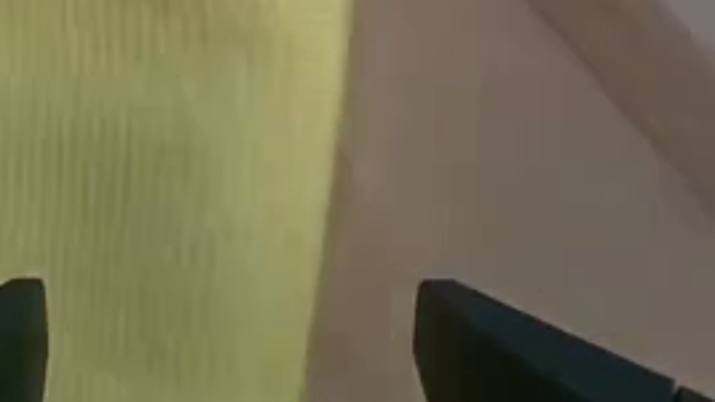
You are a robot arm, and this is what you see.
Q1. Need depth of the surface at (x=293, y=387) from the camera.
A) 6.5 centimetres
B) 12.5 centimetres
A1. B

Q2. Need depth of the surface at (x=478, y=215) from the camera.
A) 12.6 centimetres
B) 5.8 centimetres
A2. A

Q3. Need depth of the surface at (x=129, y=186) from the camera.
A) 25.5 centimetres
B) 11.6 centimetres
C) 5.3 centimetres
A3. B

Q4. Need depth of the surface at (x=389, y=234) from the camera.
A) 12.8 centimetres
B) 6.2 centimetres
A4. A

